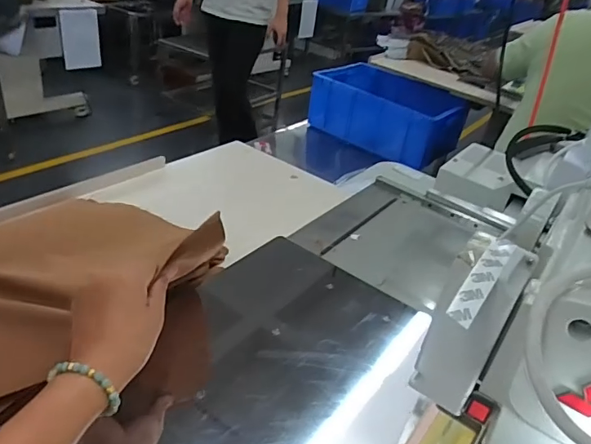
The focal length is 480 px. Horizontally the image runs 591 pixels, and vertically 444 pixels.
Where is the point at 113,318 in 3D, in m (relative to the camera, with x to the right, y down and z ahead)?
(-0.153, 0.081, 0.407)

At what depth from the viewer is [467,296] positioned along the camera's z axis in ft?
0.95

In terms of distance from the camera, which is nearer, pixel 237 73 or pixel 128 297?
pixel 128 297

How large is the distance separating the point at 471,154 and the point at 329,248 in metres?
0.44

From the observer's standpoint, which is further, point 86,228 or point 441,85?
point 441,85

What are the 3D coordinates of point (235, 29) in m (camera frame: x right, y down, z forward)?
(-0.266, -0.853, 2.142)

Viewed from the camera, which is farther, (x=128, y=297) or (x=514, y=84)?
(x=514, y=84)

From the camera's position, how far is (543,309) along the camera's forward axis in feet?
0.90

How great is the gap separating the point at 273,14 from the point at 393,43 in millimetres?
618

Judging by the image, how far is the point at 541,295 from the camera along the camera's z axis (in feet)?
0.91

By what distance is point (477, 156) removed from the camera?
0.99 metres

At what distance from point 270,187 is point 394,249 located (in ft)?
0.94

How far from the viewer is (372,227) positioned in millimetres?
817

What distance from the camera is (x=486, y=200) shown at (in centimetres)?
84.0

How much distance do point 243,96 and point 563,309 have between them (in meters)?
2.17

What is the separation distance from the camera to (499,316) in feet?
1.01

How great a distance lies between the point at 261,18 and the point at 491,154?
5.059ft

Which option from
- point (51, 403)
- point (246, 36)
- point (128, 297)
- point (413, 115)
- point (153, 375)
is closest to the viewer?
point (51, 403)

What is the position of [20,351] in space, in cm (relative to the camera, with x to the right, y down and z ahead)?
(-26.2, 12.4, 46.1)

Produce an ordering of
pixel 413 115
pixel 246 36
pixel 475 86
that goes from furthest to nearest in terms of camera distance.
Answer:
pixel 246 36, pixel 475 86, pixel 413 115

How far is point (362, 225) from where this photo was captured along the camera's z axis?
2.662 feet

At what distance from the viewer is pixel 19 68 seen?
2.45m

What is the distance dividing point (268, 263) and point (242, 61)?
1757mm
